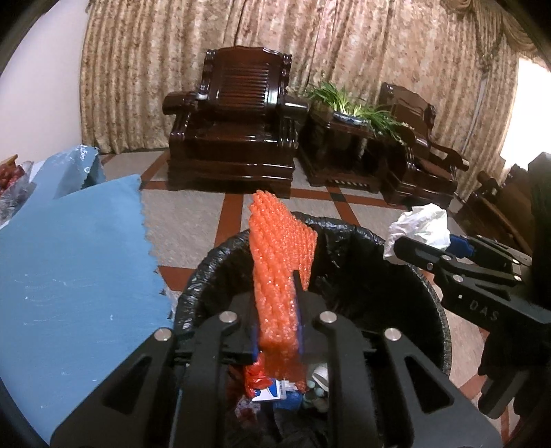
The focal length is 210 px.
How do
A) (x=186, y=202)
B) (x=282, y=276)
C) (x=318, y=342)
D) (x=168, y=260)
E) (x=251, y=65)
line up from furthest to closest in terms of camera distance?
(x=251, y=65), (x=186, y=202), (x=168, y=260), (x=282, y=276), (x=318, y=342)

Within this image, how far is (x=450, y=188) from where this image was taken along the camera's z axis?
1456 millimetres

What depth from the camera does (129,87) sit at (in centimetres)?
134.6

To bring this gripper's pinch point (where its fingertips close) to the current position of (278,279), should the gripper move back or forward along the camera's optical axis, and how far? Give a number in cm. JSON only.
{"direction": "back", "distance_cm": 2.6}

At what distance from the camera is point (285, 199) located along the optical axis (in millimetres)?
1347

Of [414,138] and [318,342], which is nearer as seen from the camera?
[318,342]

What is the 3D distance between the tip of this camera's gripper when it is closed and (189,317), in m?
0.111

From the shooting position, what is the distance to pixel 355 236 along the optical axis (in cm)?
31.5

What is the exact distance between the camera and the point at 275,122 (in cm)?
131.1

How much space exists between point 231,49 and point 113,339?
1.912 metres

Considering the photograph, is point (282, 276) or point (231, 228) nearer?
point (282, 276)

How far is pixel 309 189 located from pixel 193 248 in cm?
91.8

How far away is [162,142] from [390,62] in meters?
2.443

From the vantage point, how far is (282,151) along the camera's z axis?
3.882ft

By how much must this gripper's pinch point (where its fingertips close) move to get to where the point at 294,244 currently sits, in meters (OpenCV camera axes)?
(0.012, -0.022, 0.012)

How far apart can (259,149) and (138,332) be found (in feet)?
3.717

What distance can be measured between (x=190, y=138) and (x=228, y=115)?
568 mm

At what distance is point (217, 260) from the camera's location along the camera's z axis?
238 millimetres

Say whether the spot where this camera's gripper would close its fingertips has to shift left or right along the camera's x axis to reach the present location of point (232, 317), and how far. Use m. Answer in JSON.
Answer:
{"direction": "left", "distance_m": 0.017}

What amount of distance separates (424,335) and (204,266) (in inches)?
12.41

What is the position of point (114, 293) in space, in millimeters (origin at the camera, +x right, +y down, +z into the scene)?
(-209, 87, 204)

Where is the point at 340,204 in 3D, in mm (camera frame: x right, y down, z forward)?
(433, -148, 1403)

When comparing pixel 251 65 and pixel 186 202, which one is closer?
pixel 186 202

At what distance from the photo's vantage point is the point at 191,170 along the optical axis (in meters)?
1.189

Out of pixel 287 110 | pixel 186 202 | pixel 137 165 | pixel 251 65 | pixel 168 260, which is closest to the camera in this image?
pixel 168 260

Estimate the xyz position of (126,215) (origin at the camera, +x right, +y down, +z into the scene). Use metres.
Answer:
(-0.273, -0.020, 0.316)

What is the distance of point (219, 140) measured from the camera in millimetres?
1102
